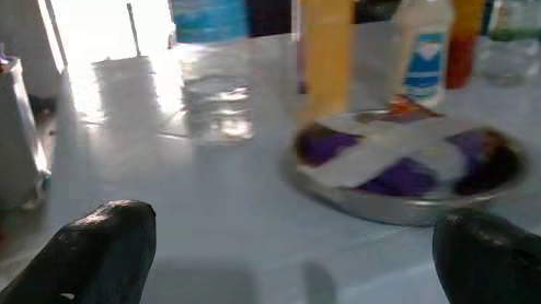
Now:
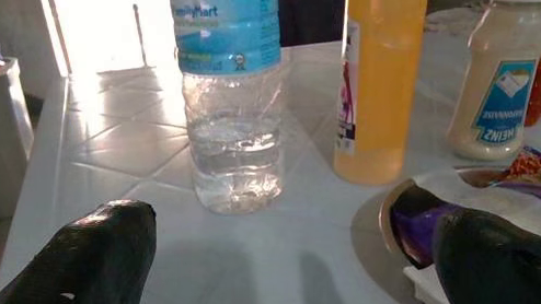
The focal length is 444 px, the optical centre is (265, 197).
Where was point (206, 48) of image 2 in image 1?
[194, 24]
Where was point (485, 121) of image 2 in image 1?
[410, 80]
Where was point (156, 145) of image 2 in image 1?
[155, 113]
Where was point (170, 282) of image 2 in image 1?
[172, 189]
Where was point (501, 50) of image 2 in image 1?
[417, 25]
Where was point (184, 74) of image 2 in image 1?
[179, 46]
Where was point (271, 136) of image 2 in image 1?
[244, 89]
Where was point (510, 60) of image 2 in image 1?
[425, 32]
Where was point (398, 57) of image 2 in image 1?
[334, 30]
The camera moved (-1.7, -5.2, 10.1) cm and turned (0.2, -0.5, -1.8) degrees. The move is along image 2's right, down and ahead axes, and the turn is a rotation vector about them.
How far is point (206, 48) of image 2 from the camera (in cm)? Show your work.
Match in image 1: (194, 24)
Lens distortion: small
Without the rotation = (194, 24) rotated by (-0.2, 0.5, 1.8) degrees = (203, 24)
Shift in y = 24 - 48 = -24 px
Pixels from centre = 24 - 197 = -173 px
Depth = (focal length × move down - pixels from centre × move ahead) / shift = (444 × (-5.2) - (-173) × 10.1) / (-24) = (-2308.8 - (-1747.3)) / (-24) = -561.5 / (-24) = 23.4 cm
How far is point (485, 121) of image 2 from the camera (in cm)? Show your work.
Match in image 1: (410, 80)
Lens distortion: small
Without the rotation = (410, 80) rotated by (-0.2, 0.5, 1.8) degrees = (418, 86)
Shift in x = 418 - 485 = -67 px
Pixels from centre = 418 - 265 = 153 px
Depth = (focal length × move right - pixels from centre × move ahead) / shift = (444 × (-1.7) - 153 × 10.1) / (-67) = (-754.8 - 1545.3) / (-67) = -2300.1 / (-67) = 34.3 cm
